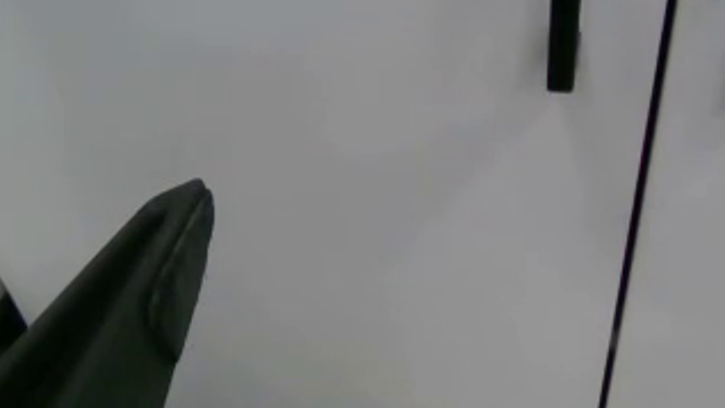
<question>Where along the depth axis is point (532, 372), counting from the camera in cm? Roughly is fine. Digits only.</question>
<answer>43</answer>
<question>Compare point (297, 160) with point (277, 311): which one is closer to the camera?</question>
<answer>point (297, 160)</answer>
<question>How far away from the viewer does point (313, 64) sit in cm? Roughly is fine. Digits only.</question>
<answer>36</answer>
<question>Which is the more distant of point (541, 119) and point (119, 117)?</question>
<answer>point (119, 117)</answer>
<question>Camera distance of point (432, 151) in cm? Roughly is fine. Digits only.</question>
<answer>36</answer>
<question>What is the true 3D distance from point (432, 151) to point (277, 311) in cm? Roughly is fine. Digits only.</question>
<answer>17</answer>
